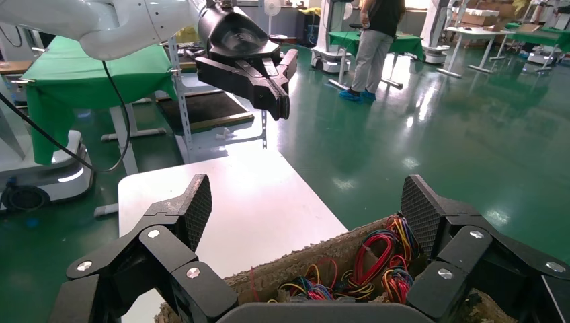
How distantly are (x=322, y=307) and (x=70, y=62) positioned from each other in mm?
1785

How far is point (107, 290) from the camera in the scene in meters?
0.085

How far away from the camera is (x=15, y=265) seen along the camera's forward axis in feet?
4.918

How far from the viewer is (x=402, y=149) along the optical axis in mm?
2473

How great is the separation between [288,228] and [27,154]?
1821 mm

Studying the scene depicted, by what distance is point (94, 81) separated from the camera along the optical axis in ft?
4.070

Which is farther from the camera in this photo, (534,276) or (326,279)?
(326,279)

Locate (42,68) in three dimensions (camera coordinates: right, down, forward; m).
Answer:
(-1.095, -0.430, 1.300)

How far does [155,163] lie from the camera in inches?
89.08

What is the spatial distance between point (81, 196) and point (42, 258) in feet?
1.629

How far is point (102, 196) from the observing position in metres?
1.956

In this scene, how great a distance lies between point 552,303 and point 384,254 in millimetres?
360

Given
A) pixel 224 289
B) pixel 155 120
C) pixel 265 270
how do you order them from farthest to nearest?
pixel 155 120 → pixel 265 270 → pixel 224 289

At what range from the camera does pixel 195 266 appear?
0.083 meters

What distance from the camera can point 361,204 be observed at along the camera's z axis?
1.891 metres

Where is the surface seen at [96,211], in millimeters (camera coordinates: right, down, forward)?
(-1174, 288, 1796)

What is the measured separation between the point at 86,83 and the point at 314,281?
4.304 ft

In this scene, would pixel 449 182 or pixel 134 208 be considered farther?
pixel 449 182

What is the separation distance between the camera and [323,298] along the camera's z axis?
0.383 meters

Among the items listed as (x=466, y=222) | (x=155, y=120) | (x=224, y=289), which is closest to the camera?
(x=224, y=289)

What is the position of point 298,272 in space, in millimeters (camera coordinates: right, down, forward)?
(17, 153, 418)

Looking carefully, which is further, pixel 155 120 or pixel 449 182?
pixel 155 120
